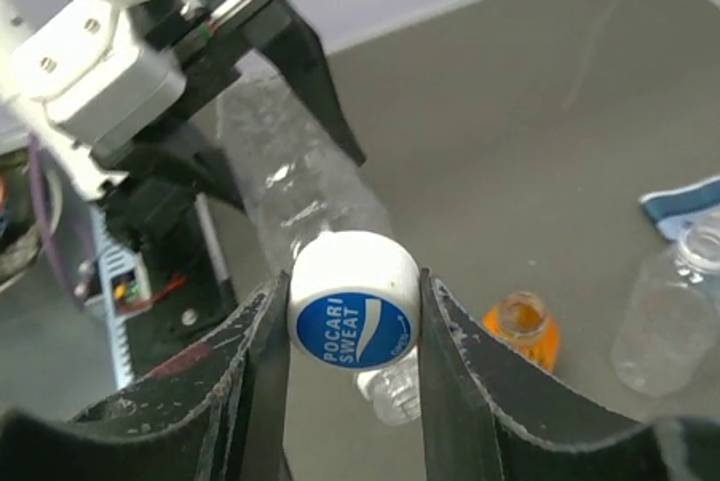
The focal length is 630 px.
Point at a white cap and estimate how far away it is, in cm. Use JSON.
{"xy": [353, 291], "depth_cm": 12.5}
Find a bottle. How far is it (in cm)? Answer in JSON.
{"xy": [684, 299], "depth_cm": 40.8}
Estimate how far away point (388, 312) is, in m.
0.129
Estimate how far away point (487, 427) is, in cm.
7.2
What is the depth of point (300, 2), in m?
0.866
